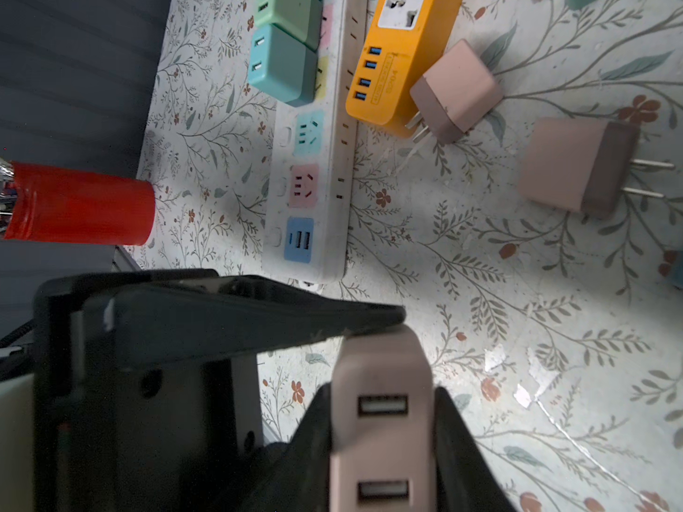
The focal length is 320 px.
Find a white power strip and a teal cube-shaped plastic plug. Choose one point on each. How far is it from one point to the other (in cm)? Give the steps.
White power strip: pixel (315, 134), depth ≈ 26.1 cm
Teal cube-shaped plastic plug: pixel (284, 62), depth ≈ 24.0 cm
Gap in the image plane ≈ 4.9 cm
Depth gap = 26.1 - 24.0 = 2.1 cm
Total distance = √(gap in the image plane² + depth gap²) = √(4.9² + 2.1²) = 5.3 cm
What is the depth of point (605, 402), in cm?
16.2
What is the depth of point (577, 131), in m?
0.155
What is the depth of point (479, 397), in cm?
19.8
